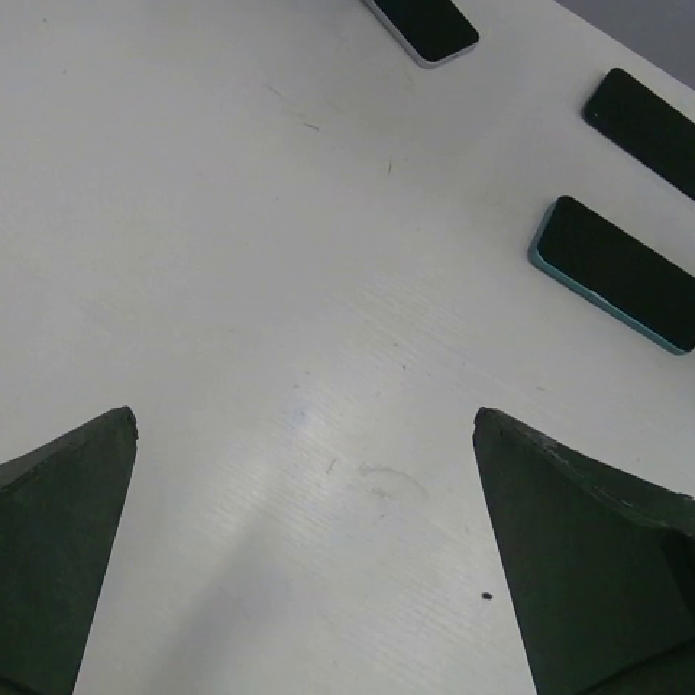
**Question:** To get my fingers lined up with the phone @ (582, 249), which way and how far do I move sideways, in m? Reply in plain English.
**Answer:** The side-to-side move that centers the gripper on the phone @ (582, 249) is 0.211 meters right.

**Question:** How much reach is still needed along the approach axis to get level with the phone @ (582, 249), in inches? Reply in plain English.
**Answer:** Measured along the approach axis, the fingertips are short of the phone @ (582, 249) by 10.1 inches.

